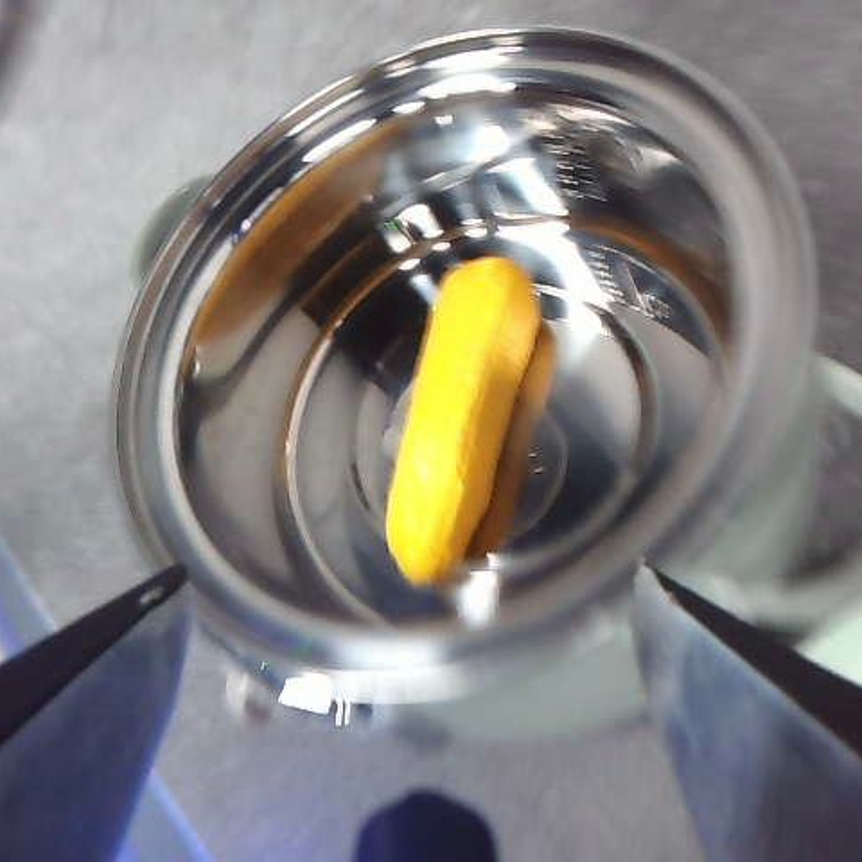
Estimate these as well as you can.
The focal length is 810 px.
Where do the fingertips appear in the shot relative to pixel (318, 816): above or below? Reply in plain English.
In the shot, the fingertips are above pixel (318, 816).
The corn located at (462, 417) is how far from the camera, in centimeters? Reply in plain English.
Somewhere near 30 cm.
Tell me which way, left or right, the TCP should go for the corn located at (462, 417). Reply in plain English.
Right!
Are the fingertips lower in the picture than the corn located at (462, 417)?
Yes.
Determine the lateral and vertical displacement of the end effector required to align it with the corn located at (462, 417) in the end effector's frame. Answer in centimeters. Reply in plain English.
It's 2 cm to the right and 3 cm down.
